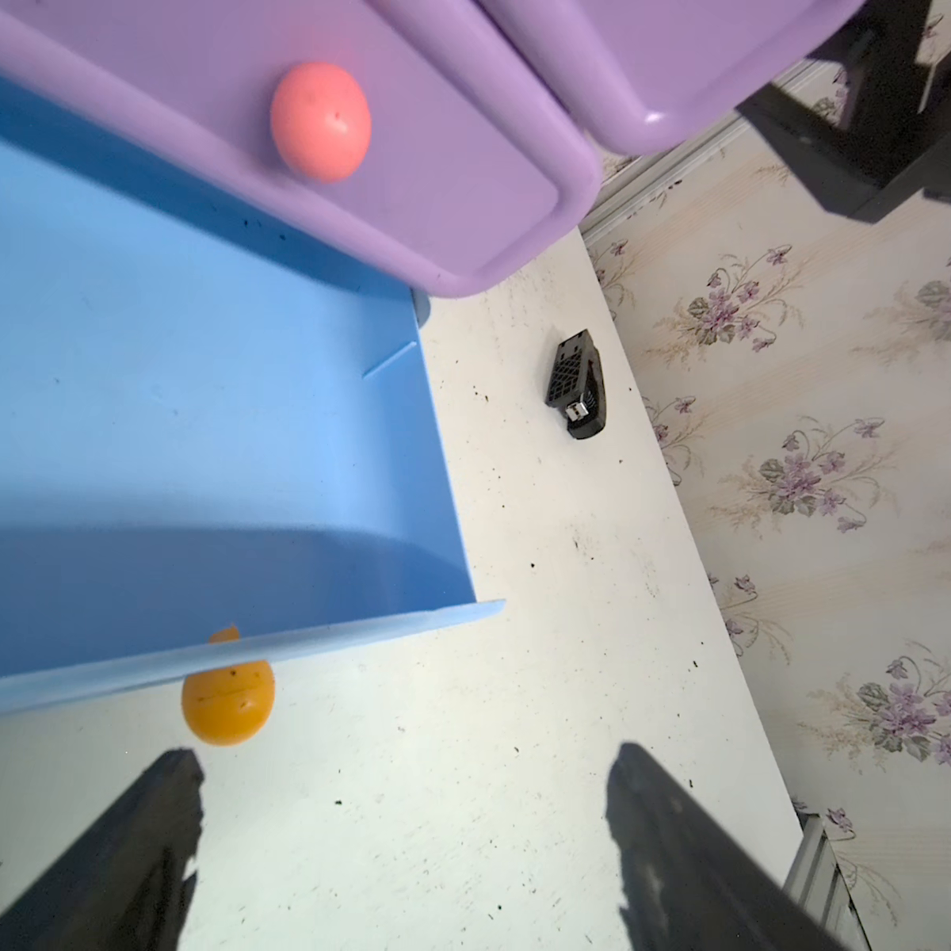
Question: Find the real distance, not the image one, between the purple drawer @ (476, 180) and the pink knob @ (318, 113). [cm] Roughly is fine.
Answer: ~6 cm

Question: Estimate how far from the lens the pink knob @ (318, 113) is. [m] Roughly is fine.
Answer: ~0.12 m

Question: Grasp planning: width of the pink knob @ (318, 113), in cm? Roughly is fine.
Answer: ~2 cm

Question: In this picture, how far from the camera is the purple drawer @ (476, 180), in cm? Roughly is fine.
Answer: ~16 cm

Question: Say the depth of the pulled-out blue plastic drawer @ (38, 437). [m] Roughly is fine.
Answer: ~0.15 m

